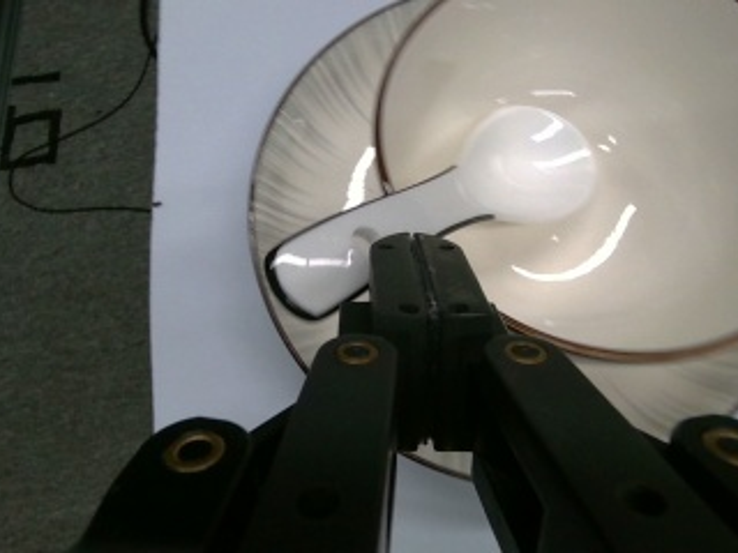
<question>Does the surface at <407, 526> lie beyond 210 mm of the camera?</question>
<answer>no</answer>
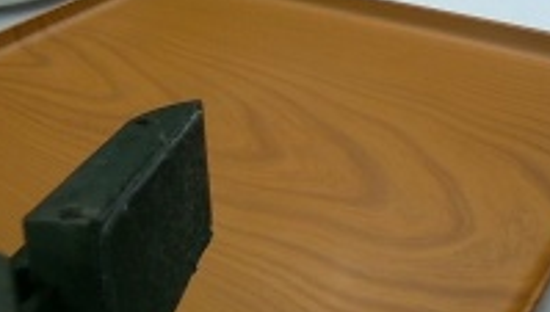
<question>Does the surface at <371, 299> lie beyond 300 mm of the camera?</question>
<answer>no</answer>
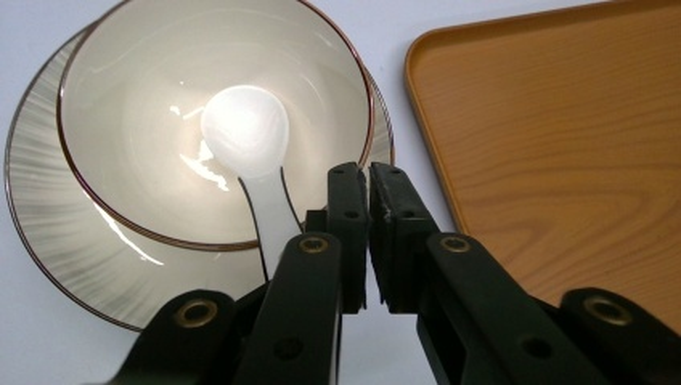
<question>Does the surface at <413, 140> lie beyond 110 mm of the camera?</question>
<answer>yes</answer>
